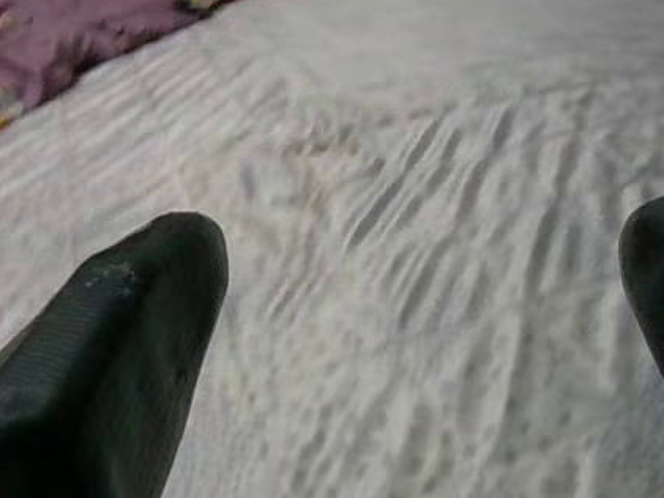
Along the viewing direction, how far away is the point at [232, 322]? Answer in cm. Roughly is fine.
45 cm
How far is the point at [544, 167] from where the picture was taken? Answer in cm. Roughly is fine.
57 cm
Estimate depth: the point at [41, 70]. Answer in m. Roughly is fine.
0.79 m
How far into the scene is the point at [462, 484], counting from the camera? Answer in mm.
334 mm
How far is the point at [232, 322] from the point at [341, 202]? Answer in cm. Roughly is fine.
16 cm
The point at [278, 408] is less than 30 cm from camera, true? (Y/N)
N
